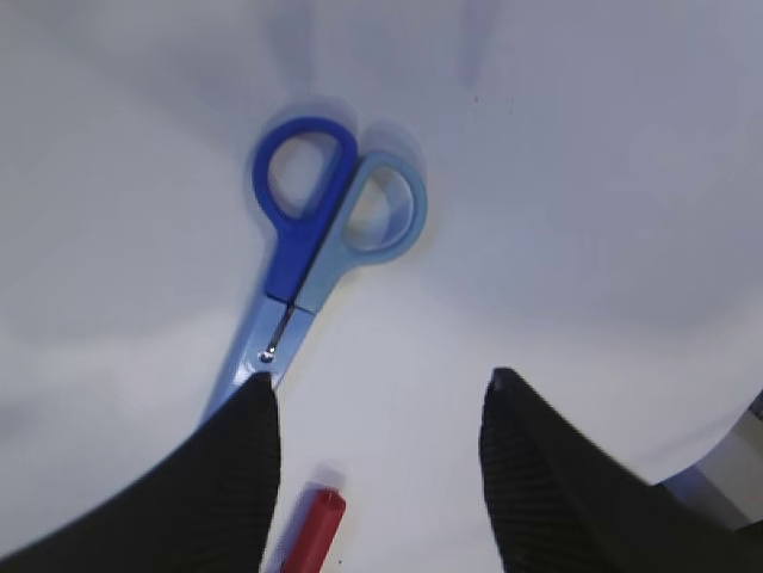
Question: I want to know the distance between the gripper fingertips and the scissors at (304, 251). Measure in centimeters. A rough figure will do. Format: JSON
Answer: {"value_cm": 7}

